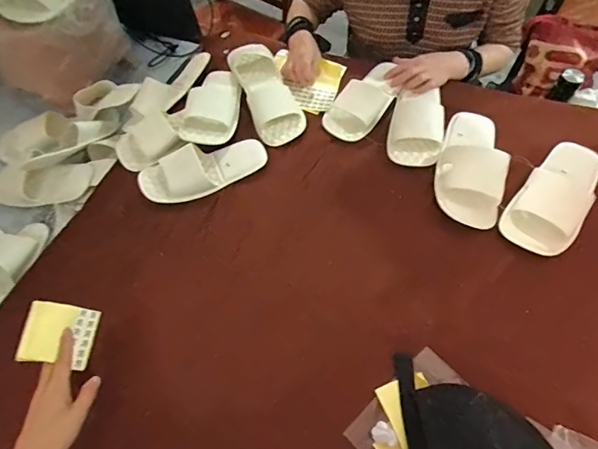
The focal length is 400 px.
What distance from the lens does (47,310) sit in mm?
540

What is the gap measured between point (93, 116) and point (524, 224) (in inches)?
35.12

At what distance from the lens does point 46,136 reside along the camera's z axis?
90.0 centimetres

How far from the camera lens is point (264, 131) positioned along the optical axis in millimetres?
809

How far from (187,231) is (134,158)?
0.675 ft

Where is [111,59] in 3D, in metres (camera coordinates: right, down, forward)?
(-0.466, -0.411, 0.996)

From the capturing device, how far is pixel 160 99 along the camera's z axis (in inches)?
32.90

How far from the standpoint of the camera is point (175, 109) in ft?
2.814

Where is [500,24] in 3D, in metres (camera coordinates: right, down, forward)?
(0.449, -0.446, 0.893)

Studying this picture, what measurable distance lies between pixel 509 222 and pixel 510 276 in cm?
9.5

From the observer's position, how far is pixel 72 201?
0.808 meters

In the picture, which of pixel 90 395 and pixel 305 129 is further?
pixel 305 129

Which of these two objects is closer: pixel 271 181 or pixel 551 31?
pixel 271 181

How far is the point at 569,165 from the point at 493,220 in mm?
204

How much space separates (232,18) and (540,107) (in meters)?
1.088

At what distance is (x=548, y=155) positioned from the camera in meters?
0.769

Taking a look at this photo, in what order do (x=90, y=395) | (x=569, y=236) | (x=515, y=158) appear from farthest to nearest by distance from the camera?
(x=515, y=158), (x=569, y=236), (x=90, y=395)

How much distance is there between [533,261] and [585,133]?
34.4 cm

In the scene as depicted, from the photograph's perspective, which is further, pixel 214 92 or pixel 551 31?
pixel 551 31

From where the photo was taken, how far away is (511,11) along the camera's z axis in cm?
87.4

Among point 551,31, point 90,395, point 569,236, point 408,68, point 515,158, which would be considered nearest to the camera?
point 90,395

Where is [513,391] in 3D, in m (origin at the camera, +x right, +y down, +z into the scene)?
(0.308, 0.240, 0.576)

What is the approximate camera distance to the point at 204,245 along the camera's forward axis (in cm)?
68.7
